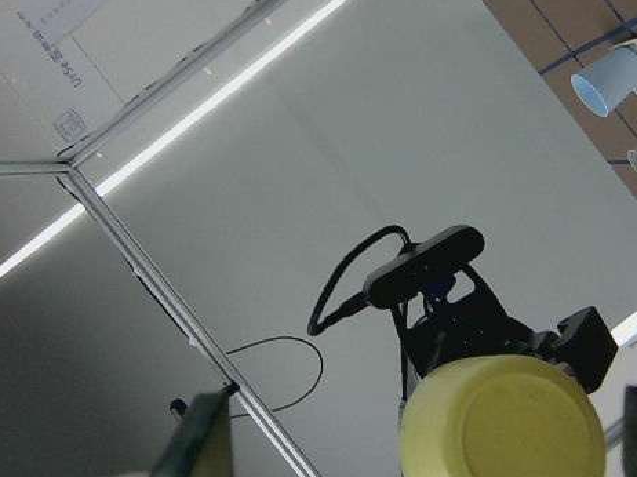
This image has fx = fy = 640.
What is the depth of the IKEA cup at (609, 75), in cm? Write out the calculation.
Real size ≈ 9.9 cm
Edge pixels: (583, 102), (633, 51)
Size in pixels = √((633 - 583)² + (102 - 51)²) = 71 px
Depth = focal length · real size / size in pixels = 640 · 9.9 / 71 = 89.2 cm
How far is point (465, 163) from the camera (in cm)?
254.3
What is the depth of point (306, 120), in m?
2.521
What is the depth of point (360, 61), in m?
2.517
